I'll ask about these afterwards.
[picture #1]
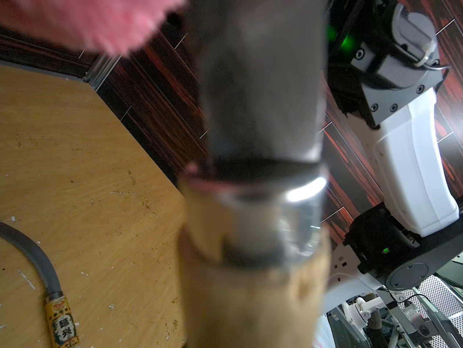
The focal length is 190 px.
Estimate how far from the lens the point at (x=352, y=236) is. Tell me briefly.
Estimated at 296 mm.
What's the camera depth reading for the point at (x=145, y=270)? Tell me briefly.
396 mm, roughly.
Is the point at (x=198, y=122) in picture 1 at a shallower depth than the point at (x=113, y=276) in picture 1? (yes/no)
no
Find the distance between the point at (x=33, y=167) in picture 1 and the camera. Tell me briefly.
362 mm from the camera.
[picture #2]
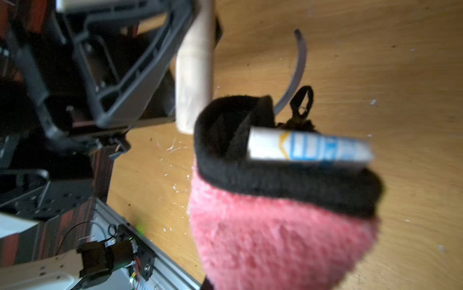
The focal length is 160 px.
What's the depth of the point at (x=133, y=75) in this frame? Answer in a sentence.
It's about 88 mm away.
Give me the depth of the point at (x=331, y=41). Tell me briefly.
Roughly 270 mm from the viewpoint.
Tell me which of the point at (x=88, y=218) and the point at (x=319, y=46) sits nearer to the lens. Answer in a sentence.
The point at (x=319, y=46) is the nearer one.
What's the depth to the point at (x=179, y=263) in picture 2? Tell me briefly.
Roughly 396 mm.
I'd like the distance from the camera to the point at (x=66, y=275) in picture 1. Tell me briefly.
Around 302 mm.
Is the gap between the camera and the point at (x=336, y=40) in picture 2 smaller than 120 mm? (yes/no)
no
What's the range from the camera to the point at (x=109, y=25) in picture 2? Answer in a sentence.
The depth is 92 mm.
